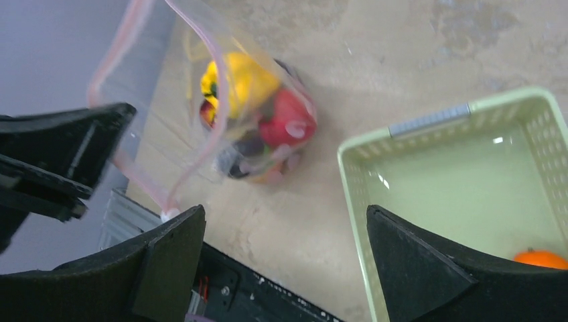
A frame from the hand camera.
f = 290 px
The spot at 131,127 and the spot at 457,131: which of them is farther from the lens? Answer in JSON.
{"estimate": "spot at 131,127"}
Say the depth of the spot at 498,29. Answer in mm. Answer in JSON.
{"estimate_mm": 356}
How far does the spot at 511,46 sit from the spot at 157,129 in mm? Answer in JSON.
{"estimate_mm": 625}
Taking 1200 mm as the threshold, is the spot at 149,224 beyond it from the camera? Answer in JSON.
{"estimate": false}
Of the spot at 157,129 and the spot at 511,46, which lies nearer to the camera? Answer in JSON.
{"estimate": "spot at 511,46"}
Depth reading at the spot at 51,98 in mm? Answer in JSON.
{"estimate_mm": 522}
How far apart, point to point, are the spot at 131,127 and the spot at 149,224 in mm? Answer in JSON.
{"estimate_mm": 232}
